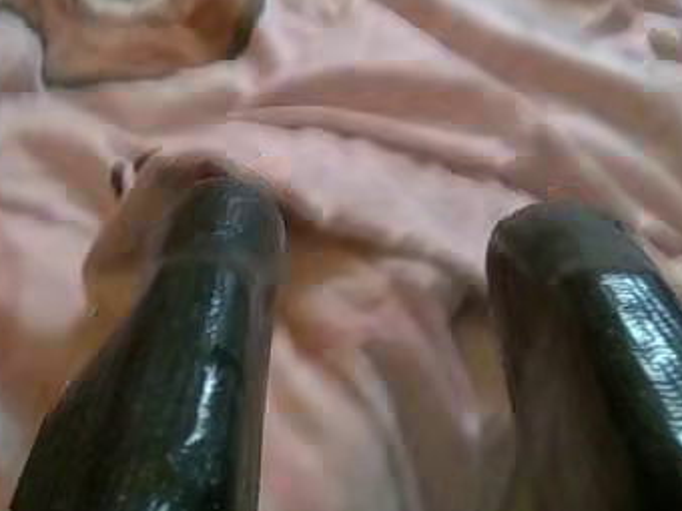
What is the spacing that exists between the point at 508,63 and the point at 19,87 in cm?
21.2

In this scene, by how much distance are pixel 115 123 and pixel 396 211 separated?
14.9cm

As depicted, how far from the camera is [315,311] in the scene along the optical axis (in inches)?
9.00

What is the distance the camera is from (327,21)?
39.5 centimetres

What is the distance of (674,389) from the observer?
0.06 meters

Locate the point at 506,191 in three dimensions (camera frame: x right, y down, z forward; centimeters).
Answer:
(5.7, -2.2, 27.9)

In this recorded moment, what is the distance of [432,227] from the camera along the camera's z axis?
0.831 feet

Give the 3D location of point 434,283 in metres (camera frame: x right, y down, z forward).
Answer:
(0.028, 0.008, 0.243)

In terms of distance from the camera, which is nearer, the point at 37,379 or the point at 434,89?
the point at 37,379

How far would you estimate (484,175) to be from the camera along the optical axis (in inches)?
11.07

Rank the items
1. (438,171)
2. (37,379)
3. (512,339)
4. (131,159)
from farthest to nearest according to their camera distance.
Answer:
(131,159) > (438,171) > (37,379) > (512,339)

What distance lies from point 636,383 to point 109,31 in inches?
14.62

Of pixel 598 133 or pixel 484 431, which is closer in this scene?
pixel 484 431

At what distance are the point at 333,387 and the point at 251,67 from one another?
0.664ft

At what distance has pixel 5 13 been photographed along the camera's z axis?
1.193 feet

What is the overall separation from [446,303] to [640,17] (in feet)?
0.74

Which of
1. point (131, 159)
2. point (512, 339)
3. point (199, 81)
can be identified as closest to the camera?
point (512, 339)

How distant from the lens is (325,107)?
0.30 metres

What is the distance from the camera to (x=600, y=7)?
38.3cm

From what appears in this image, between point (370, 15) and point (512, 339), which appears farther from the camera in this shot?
point (370, 15)

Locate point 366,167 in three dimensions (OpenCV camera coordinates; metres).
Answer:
(0.008, -0.029, 0.263)

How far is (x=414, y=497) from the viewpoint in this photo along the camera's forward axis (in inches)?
8.64

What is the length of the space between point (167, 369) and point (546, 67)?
1.038ft
